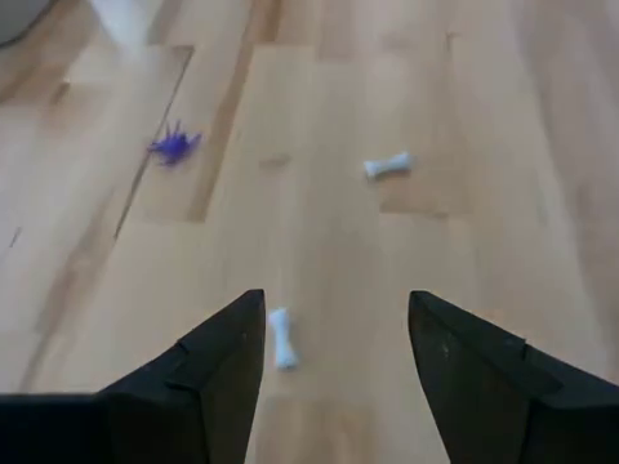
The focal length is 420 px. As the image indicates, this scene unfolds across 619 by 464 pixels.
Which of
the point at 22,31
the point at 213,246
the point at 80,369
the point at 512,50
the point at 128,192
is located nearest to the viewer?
the point at 80,369

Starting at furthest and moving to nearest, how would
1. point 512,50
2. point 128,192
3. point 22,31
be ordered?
point 22,31
point 512,50
point 128,192

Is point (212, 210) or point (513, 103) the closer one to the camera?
point (212, 210)

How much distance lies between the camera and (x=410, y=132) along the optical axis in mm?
239

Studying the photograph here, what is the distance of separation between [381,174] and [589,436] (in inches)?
7.13

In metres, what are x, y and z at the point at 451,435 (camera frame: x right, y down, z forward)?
(0.028, 0.041, 0.083)

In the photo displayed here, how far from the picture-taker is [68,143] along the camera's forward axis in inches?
9.80

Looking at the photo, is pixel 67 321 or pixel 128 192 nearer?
pixel 67 321

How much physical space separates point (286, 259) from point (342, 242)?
1.09 inches

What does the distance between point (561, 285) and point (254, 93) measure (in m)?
0.200

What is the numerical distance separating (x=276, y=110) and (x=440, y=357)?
0.201 meters

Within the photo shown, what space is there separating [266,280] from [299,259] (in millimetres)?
19

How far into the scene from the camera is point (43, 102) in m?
0.273

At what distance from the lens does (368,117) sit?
0.247 metres

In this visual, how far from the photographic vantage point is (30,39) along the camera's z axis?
316 millimetres

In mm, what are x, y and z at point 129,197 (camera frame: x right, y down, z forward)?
(-97, -18, 223)

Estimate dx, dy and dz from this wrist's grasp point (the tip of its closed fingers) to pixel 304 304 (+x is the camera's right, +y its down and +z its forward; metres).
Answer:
(-0.010, 0.012, 0.074)

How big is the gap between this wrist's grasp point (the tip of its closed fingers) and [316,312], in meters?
0.073

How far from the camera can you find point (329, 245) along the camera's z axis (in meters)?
0.200

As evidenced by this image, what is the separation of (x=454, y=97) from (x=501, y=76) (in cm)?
3.7

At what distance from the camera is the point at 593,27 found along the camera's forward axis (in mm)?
283

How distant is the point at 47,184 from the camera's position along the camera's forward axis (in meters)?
0.232

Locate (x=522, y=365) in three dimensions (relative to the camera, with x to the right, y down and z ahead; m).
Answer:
(0.034, 0.021, 0.067)

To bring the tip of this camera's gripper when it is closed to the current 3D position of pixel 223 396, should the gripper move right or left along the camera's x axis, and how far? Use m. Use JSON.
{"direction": "left", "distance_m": 0.022}

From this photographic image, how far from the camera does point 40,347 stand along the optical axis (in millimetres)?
178

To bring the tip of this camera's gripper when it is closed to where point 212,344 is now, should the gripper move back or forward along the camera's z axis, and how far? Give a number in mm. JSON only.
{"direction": "back", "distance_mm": 36}

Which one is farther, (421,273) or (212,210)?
(212,210)
